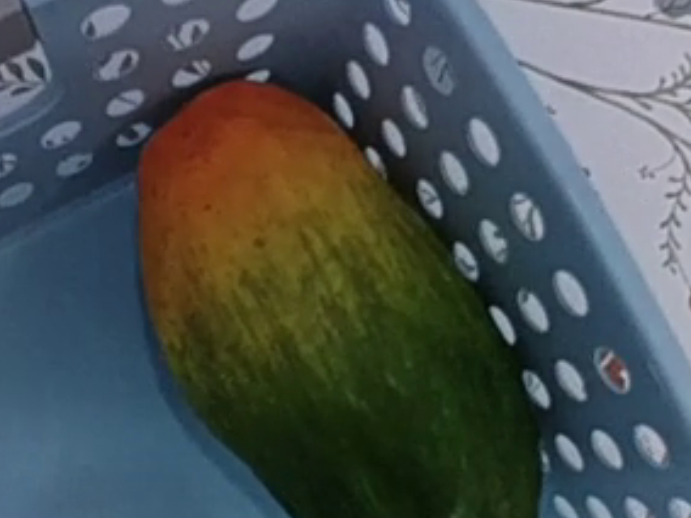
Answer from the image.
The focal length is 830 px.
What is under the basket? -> A white surface with a dark plant pattern
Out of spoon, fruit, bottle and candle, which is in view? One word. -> Fruit
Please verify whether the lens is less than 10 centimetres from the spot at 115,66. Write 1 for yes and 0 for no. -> 0
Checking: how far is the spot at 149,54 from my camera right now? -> roughly 15.1 centimetres
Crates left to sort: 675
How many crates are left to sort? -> 675 crates
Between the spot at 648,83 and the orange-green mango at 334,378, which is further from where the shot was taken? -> the spot at 648,83
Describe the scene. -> A large fruit, shading from orange-red at one end to dark green at the other, lies in a blue plastic basket with oval holes. The basket sits on a white surface printed with dark branches and leaves.
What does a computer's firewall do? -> Filters network traffic to block unwanted connections
